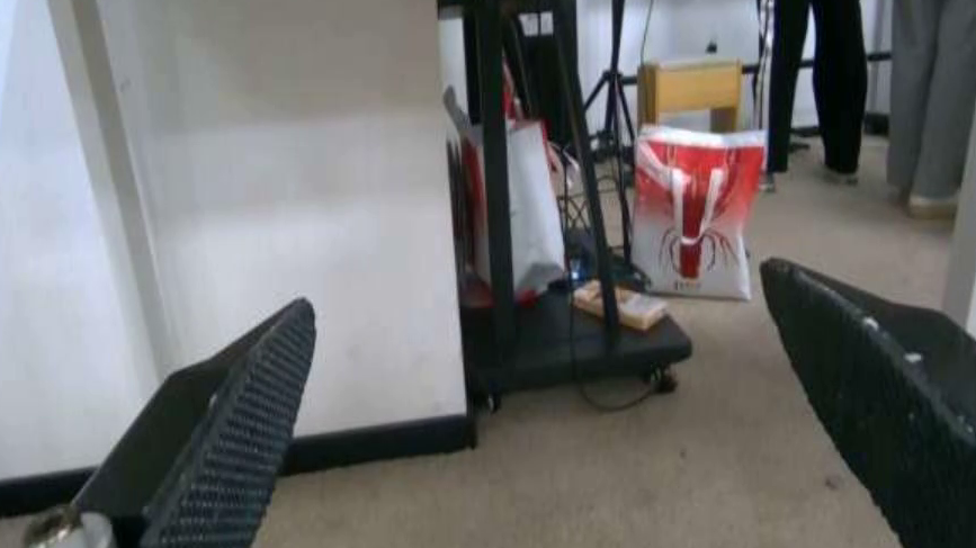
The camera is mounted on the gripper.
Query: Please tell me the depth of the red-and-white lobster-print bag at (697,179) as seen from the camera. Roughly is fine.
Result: Looks like 132 cm.
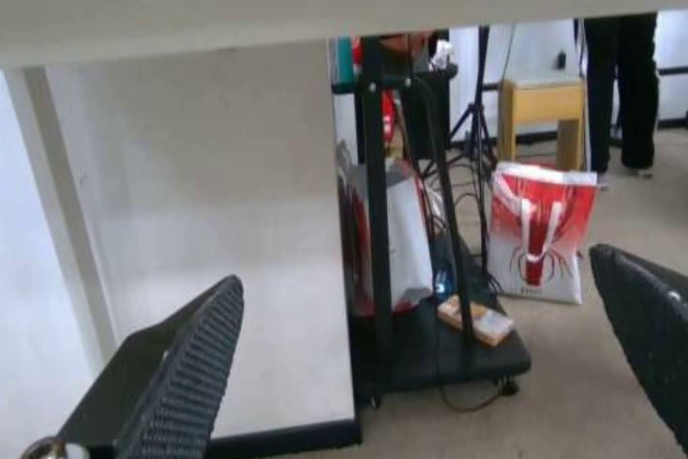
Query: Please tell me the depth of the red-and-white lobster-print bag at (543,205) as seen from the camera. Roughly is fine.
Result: Looks like 136 cm.
